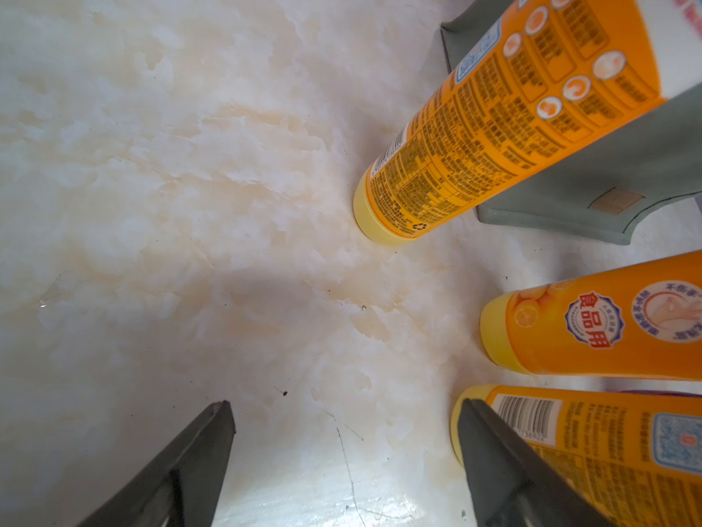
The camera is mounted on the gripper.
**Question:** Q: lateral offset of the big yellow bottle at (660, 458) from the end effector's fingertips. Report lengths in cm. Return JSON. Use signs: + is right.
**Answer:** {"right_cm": 10.4}

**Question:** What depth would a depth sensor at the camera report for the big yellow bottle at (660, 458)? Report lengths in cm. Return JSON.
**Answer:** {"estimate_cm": 9.7}

